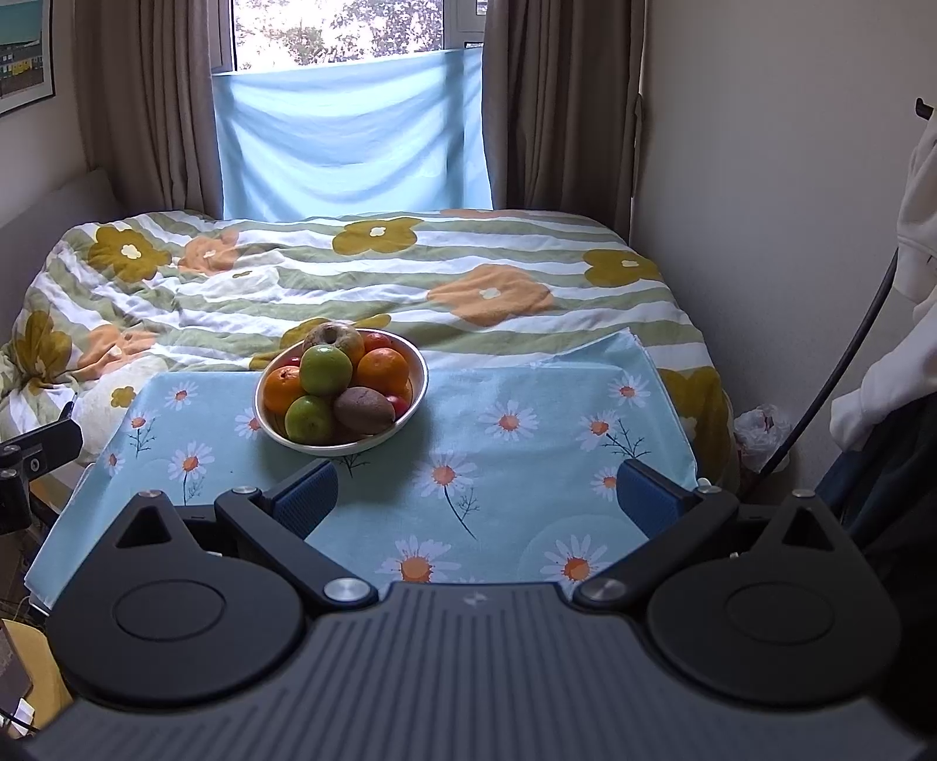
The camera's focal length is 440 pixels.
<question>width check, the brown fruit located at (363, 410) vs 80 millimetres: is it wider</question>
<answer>Nope.</answer>
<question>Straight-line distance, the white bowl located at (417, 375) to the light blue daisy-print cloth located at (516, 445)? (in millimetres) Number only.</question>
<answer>137</answer>
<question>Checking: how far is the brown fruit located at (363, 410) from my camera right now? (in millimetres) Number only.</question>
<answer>401</answer>
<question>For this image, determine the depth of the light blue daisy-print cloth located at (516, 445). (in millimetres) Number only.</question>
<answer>441</answer>
